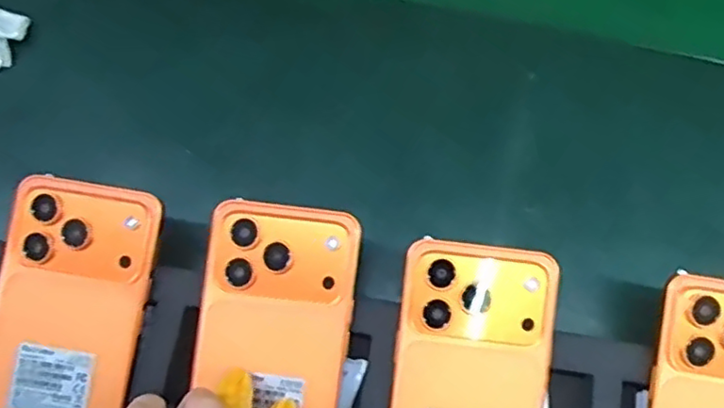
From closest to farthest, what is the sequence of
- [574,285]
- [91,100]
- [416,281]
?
[416,281] < [574,285] < [91,100]

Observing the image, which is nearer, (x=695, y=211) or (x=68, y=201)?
(x=68, y=201)

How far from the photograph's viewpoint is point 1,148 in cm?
39.9

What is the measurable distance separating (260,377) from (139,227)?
99 mm

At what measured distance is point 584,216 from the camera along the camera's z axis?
14.77 inches

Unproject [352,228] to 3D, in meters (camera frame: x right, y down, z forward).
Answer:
(-0.005, 0.013, 0.326)

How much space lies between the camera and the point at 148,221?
0.333m

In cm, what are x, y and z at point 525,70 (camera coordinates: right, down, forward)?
(10.4, -8.5, 39.8)

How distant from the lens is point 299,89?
1.336 feet

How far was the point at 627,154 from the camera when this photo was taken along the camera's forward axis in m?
0.384

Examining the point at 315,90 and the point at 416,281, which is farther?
the point at 315,90

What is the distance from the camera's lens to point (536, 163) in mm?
385

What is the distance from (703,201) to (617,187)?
54 millimetres

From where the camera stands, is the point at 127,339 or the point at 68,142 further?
the point at 68,142

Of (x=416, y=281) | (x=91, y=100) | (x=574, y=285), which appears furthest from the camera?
(x=91, y=100)

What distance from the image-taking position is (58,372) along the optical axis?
0.325m

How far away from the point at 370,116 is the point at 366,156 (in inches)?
1.07

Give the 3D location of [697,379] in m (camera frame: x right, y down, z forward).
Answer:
(0.166, 0.087, 0.299)

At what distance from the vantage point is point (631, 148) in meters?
0.384

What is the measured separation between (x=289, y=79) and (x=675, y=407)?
29.0 centimetres

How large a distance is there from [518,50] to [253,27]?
16.9 cm

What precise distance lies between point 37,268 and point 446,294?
210 mm

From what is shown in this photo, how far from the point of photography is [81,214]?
33.4 cm
